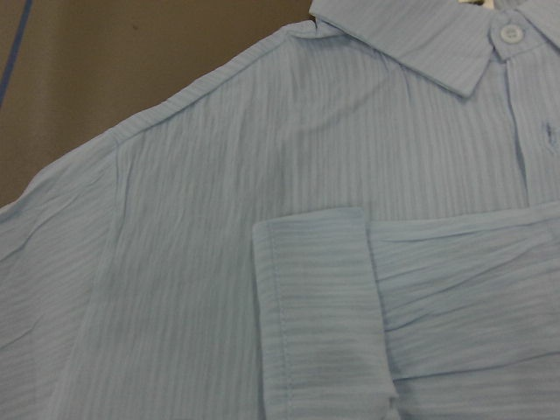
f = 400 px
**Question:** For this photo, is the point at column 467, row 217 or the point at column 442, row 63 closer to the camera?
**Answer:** point at column 467, row 217

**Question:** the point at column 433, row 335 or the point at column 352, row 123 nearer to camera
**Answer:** point at column 433, row 335

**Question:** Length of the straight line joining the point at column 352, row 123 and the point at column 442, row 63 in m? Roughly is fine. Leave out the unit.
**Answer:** 0.06

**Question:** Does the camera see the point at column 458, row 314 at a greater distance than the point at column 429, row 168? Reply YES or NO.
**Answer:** NO.

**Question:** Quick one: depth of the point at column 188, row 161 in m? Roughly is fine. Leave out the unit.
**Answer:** 0.26

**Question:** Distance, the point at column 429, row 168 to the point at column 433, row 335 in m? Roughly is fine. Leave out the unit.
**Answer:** 0.09

